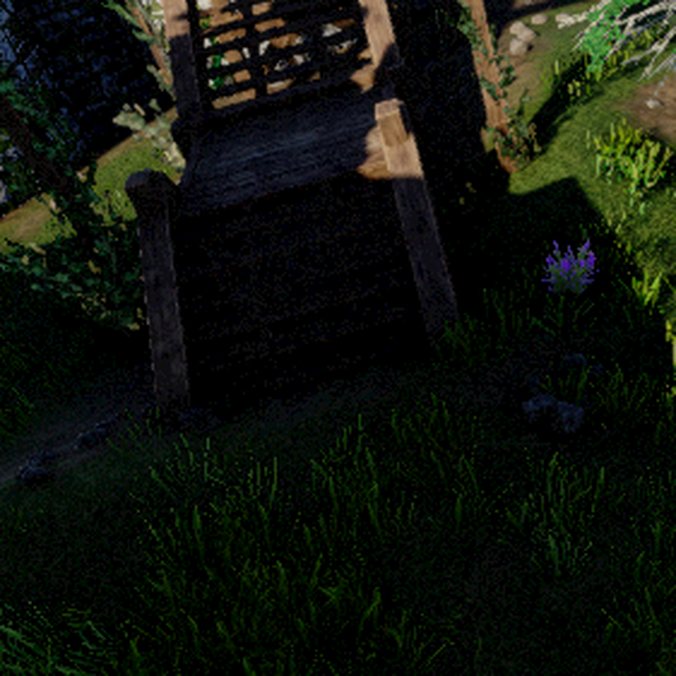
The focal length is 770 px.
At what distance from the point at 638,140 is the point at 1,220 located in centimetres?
1414

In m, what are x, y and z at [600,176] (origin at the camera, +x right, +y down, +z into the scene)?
(3.44, -2.11, 9.53)

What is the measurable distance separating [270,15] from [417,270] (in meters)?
6.15

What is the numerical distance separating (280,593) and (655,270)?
5.58 m

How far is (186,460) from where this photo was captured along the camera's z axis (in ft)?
24.0

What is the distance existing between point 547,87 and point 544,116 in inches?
27.0

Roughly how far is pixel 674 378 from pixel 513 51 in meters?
8.83

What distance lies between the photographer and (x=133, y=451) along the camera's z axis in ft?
26.3

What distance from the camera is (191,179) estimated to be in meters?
10.7

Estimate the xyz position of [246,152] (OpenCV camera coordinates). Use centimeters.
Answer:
(-110, -251, 1091)

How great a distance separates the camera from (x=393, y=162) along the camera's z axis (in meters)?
8.98

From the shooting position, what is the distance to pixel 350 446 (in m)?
6.92

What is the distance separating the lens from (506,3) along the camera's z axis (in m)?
16.6

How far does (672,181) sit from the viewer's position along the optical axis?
9.46m

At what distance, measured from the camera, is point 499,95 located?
32.5 ft

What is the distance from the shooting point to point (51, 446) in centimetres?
977

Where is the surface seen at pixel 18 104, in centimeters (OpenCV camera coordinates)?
(-364, -279, 1024)
